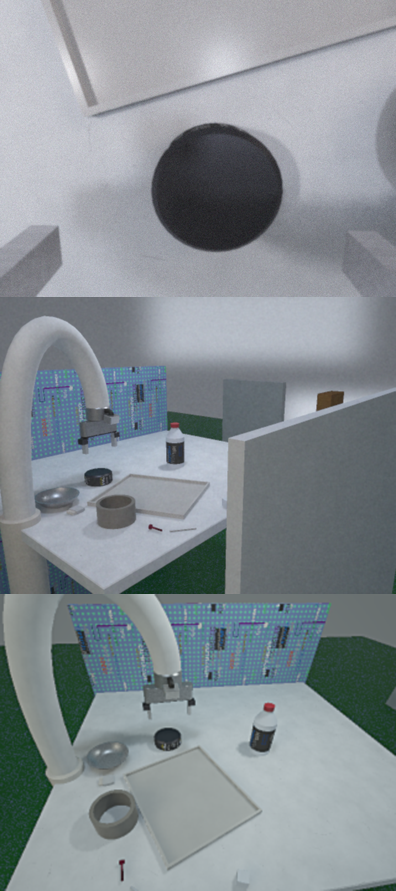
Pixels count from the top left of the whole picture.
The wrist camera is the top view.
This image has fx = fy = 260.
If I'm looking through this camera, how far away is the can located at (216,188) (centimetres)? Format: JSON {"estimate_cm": 16.6}
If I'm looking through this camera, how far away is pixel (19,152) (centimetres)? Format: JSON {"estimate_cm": 19.7}
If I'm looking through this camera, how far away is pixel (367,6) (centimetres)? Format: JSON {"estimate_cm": 17.6}
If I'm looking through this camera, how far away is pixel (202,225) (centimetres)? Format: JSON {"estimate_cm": 17.0}
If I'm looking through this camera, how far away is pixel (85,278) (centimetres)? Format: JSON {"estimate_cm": 21.6}
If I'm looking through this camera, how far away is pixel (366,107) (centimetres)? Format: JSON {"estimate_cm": 19.2}
